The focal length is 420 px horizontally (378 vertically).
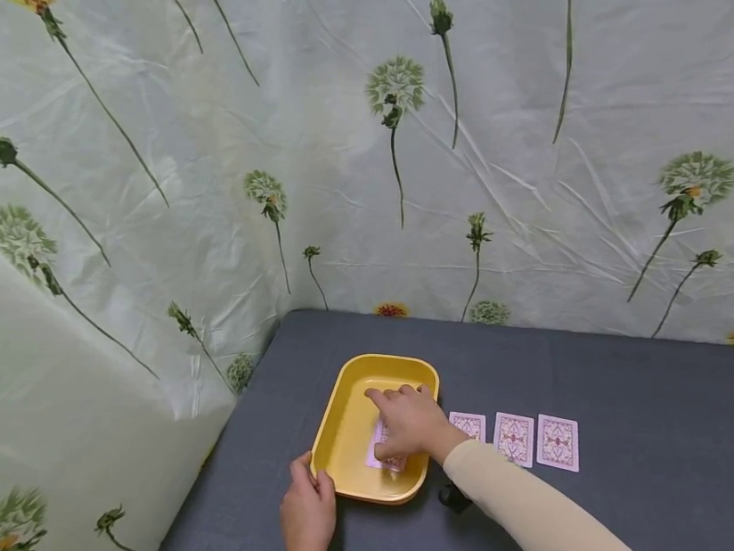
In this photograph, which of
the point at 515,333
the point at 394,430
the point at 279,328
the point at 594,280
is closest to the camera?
the point at 394,430

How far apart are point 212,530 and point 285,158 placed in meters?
0.606

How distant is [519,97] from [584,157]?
12.4cm

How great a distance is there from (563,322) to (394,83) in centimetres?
55.0

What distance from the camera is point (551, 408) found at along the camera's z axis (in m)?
0.650

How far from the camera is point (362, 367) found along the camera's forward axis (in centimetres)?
68.4

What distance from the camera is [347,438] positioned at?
64.7 centimetres

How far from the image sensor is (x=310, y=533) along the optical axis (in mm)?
468

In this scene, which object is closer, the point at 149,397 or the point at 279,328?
the point at 149,397

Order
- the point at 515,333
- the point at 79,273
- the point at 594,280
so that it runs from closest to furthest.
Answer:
the point at 79,273 → the point at 594,280 → the point at 515,333

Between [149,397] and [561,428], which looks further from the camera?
[561,428]

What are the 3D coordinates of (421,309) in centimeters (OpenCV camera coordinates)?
(11.0, 7.6, 83.1)

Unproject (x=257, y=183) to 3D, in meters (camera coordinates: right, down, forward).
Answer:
(-0.181, -0.167, 0.699)

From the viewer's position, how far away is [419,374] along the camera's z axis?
2.161ft

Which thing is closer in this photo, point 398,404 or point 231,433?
point 398,404

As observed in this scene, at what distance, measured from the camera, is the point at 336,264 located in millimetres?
798

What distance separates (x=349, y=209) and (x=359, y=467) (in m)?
0.450

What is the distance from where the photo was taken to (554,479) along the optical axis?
0.577m

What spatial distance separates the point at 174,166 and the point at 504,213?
487 millimetres

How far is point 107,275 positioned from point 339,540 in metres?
0.473

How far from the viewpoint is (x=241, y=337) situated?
2.563 feet

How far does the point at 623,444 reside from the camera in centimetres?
59.2

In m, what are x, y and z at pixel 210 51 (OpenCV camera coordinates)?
(-0.203, -0.321, 0.556)
